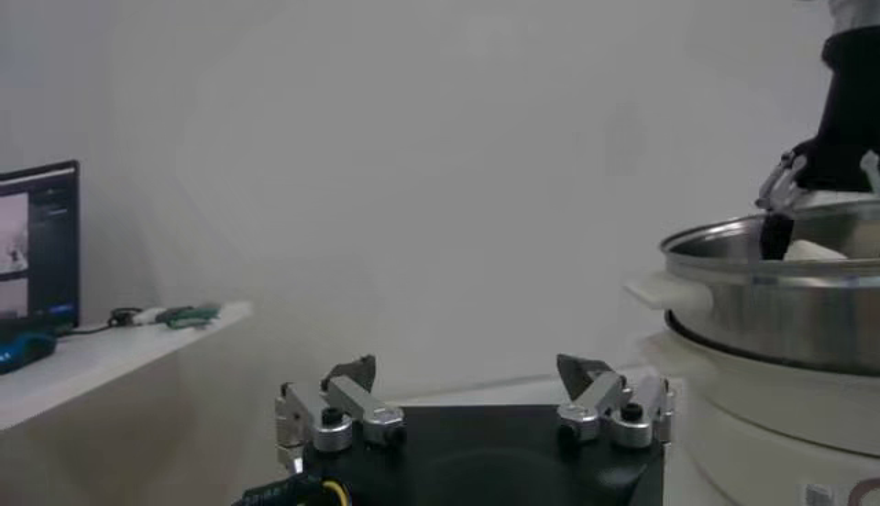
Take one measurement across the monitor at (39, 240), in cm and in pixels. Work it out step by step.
Real size ≈ 21.8 cm
Edges: (39, 167), (39, 314)
Size in pixels = 314 - 167 = 147 px
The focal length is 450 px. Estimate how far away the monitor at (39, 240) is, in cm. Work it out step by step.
Distance from the camera = focal length × real size / size in pixels = 450 × 21.8 / 147 = 66.7 cm
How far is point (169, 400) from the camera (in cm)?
78.7
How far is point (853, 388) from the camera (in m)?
0.28
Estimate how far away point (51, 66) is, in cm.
73.1
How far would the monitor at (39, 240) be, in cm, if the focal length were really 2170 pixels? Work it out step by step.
Distance from the camera = focal length × real size / size in pixels = 2170 × 21.8 / 147 = 321.8 cm
